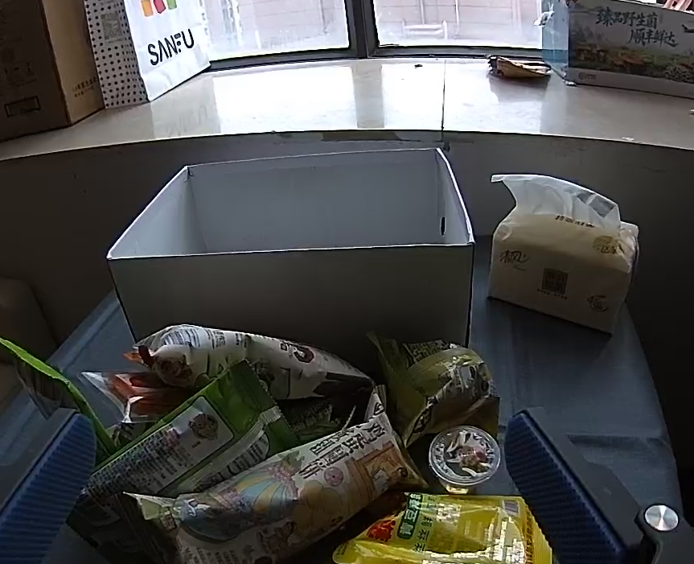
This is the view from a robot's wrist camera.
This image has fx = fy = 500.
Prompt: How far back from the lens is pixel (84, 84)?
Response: 0.797 meters

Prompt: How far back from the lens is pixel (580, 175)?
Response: 0.521 meters

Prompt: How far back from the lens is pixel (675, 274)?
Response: 0.552 meters

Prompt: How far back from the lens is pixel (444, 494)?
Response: 0.287 meters

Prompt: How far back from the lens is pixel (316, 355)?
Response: 0.338 meters

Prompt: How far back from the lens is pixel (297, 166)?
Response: 0.525 meters

